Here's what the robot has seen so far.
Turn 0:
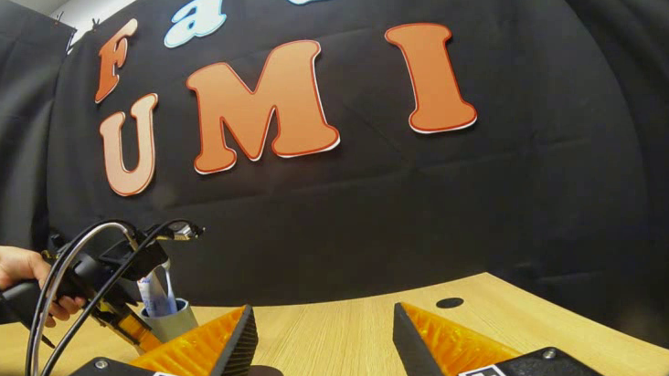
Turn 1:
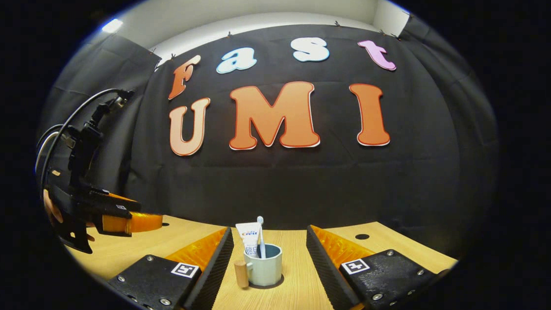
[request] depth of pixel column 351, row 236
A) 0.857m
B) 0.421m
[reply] B)
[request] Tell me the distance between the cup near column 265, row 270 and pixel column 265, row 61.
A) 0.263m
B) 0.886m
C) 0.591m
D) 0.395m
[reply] B)
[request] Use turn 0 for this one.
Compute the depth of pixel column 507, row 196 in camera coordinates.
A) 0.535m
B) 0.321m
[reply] A)
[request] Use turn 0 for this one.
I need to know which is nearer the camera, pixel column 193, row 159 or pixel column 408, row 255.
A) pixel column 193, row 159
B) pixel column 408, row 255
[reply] B)
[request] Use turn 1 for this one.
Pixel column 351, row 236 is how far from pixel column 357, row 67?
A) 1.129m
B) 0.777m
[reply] B)
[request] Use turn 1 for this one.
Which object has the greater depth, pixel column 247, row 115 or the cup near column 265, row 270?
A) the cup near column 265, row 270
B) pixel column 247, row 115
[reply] B)
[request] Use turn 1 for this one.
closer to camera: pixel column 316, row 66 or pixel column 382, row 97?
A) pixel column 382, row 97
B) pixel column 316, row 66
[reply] A)
